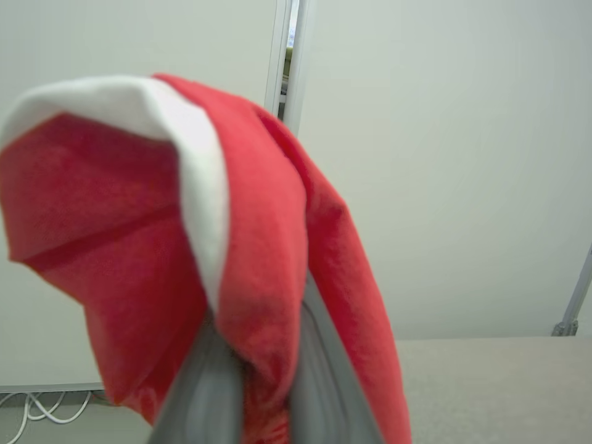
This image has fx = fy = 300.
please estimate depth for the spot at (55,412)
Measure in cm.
Around 62.7 cm.
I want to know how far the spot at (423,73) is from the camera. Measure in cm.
Maybe 68.2 cm.
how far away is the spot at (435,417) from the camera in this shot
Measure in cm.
That's 35.4 cm.
